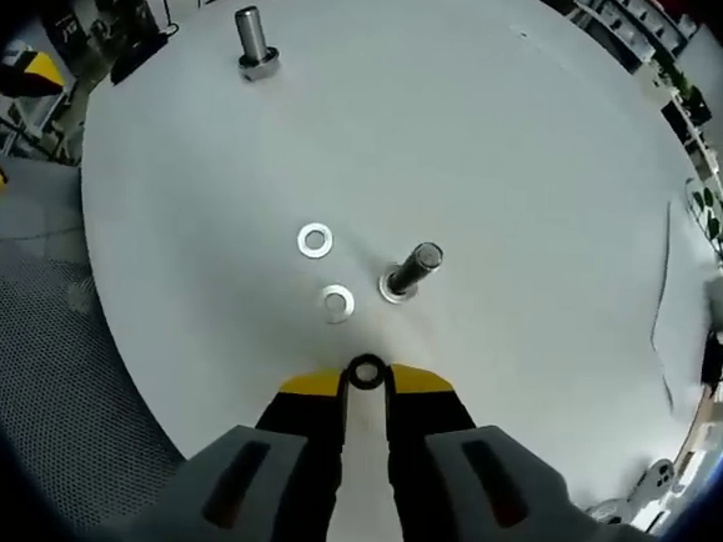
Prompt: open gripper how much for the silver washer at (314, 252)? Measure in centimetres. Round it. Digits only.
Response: 2

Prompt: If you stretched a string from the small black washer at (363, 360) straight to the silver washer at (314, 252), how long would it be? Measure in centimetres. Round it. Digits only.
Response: 6

